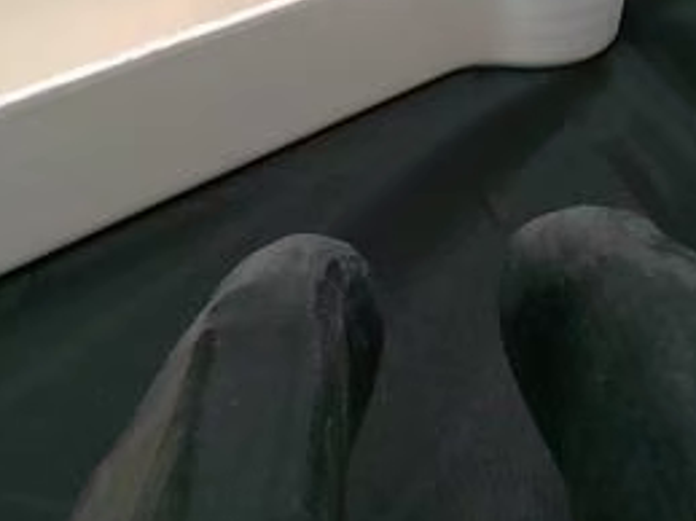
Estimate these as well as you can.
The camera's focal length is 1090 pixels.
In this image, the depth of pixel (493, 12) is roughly 25 centimeters.
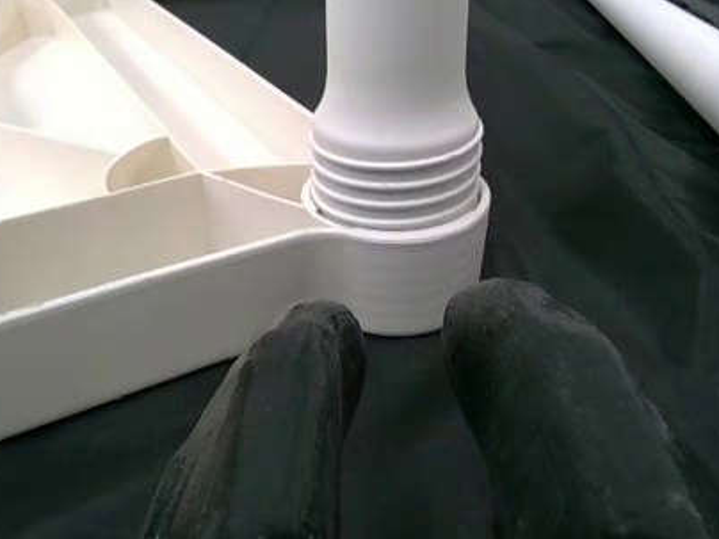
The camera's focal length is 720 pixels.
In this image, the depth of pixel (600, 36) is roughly 48 centimeters.
